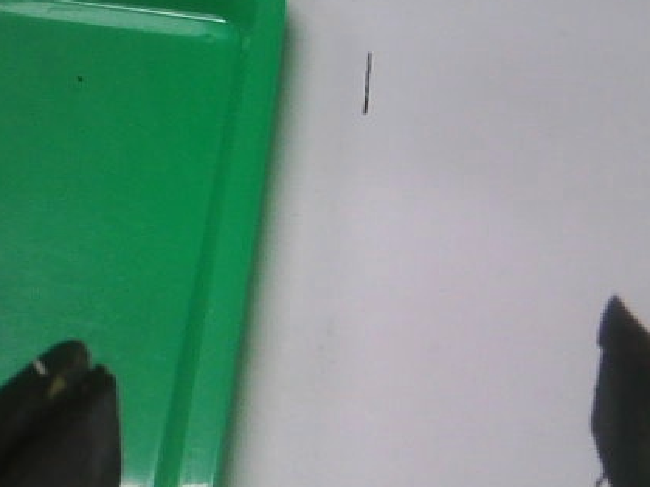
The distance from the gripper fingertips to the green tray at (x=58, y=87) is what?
11.4 in
